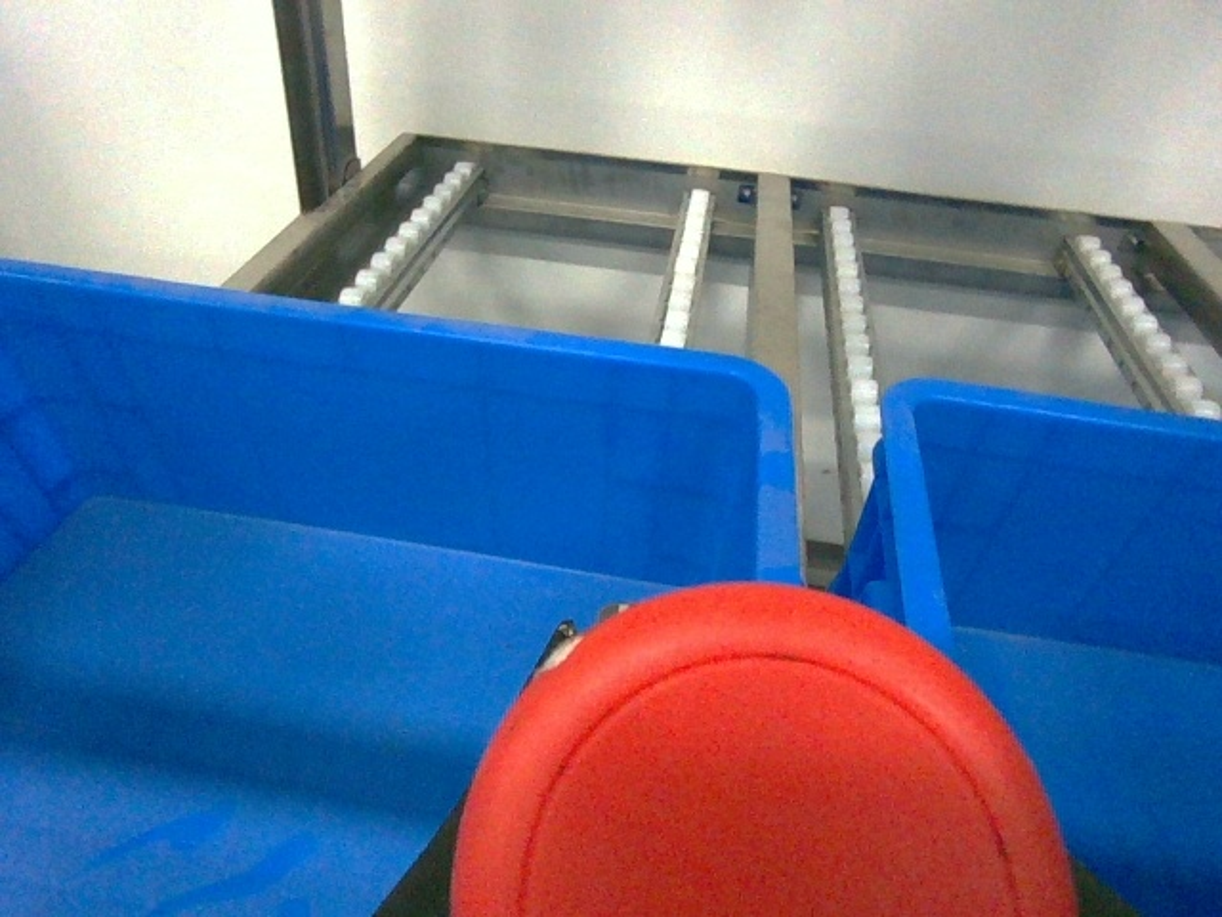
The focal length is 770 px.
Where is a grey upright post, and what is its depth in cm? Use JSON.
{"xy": [316, 96], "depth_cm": 77.9}
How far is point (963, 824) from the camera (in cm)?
6.7
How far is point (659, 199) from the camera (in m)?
0.953
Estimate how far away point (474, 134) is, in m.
0.954
